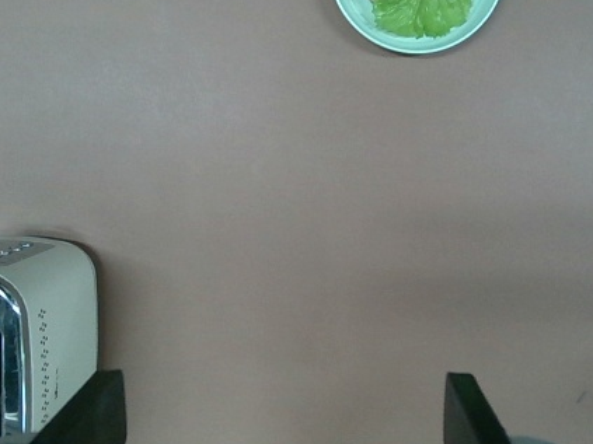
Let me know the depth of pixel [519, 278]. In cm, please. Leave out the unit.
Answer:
65.0
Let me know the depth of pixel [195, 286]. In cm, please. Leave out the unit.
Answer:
66.3
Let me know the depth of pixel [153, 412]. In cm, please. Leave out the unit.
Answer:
68.7
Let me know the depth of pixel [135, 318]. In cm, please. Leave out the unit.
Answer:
67.1
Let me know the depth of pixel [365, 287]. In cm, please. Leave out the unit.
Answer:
65.7
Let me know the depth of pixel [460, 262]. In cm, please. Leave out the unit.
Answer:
65.0
